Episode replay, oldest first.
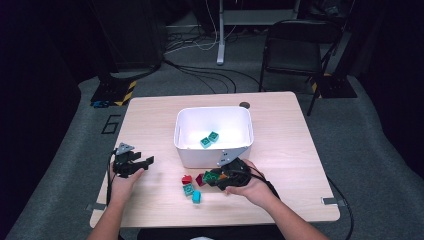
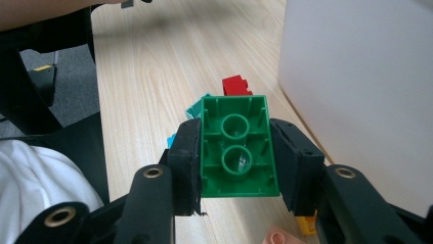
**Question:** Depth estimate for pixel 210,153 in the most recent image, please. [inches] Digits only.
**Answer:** 3.9

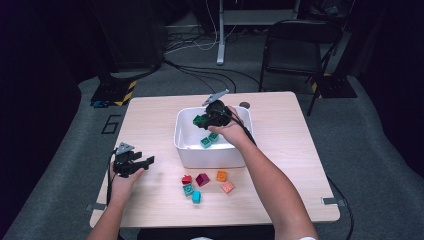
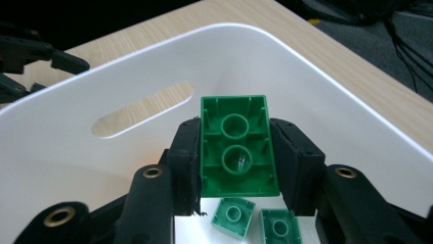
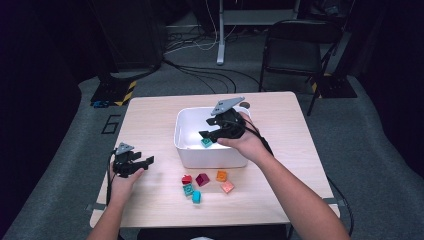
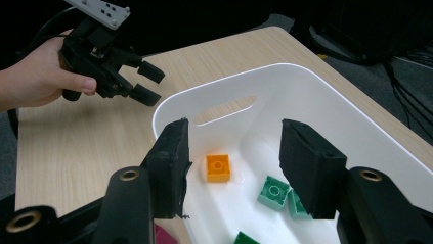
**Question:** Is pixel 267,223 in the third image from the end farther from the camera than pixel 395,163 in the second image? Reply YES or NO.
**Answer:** YES

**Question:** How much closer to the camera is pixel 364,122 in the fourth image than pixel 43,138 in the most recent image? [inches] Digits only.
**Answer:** 9.2

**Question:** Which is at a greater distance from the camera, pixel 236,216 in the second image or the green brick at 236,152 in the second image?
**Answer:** pixel 236,216 in the second image

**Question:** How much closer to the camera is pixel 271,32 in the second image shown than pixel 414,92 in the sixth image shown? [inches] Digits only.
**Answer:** 42.6

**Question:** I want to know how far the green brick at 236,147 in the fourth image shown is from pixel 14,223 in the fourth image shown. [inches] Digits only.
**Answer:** 4.8

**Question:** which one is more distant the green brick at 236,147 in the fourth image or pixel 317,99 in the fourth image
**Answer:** pixel 317,99 in the fourth image

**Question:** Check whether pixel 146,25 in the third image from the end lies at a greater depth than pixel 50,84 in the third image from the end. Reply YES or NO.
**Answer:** YES

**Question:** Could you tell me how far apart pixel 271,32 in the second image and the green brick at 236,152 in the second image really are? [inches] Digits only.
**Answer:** 10.0

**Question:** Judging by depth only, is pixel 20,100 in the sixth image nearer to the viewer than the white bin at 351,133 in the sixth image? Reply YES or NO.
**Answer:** NO

